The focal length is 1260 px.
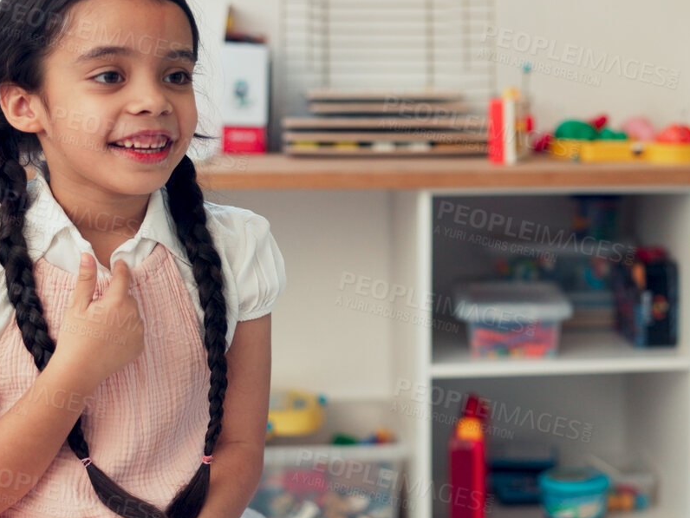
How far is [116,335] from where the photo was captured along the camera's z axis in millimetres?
1126

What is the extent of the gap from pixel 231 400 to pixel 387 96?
127cm

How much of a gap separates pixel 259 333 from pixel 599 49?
158cm

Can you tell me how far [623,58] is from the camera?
105 inches

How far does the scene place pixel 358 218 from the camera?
2.73 metres

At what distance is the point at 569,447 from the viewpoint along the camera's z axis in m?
2.76

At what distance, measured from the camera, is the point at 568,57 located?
105 inches

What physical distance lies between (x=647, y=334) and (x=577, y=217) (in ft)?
1.44

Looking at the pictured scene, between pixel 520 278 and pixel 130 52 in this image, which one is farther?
pixel 520 278

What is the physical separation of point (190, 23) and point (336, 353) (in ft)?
5.18

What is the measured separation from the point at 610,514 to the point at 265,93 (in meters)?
1.08

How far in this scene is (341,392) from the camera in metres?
2.76

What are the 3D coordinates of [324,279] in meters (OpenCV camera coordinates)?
(-0.04, 0.04, 2.74)

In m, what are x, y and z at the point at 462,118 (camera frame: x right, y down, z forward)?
(0.23, -0.28, 2.48)

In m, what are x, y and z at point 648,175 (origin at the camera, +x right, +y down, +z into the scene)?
(0.52, -0.14, 2.14)

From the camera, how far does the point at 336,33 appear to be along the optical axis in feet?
8.78

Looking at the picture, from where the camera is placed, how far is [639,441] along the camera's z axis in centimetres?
265

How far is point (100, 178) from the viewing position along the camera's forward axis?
120 centimetres

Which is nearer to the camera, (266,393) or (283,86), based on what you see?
(266,393)

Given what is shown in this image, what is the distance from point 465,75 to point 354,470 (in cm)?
87

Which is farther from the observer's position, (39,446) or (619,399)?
(619,399)
